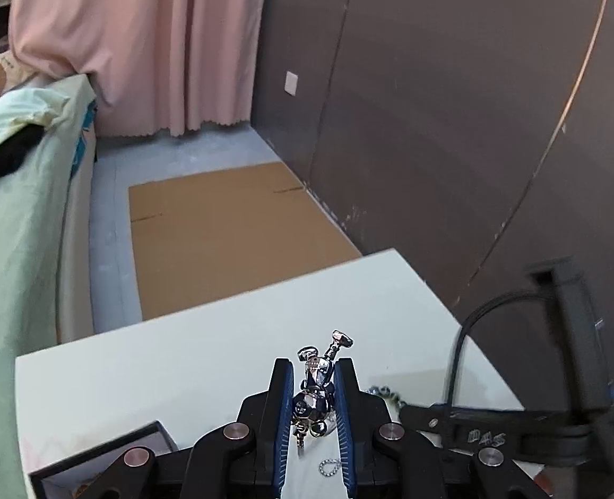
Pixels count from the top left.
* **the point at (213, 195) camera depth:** 118.3 centimetres
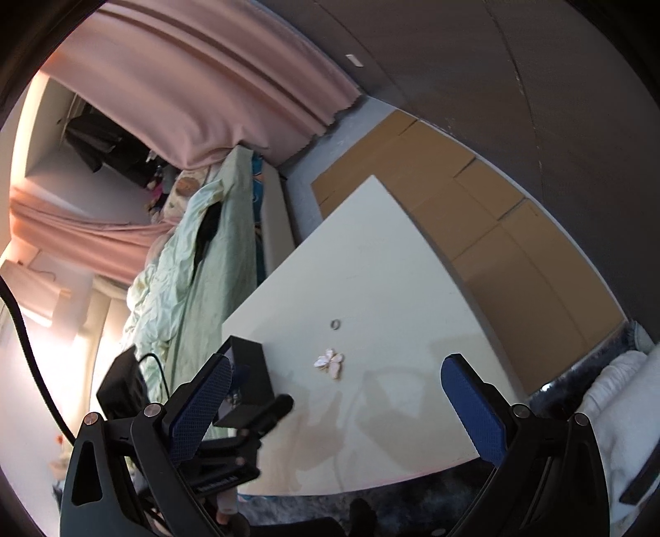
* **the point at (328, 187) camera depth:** 126.9 centimetres
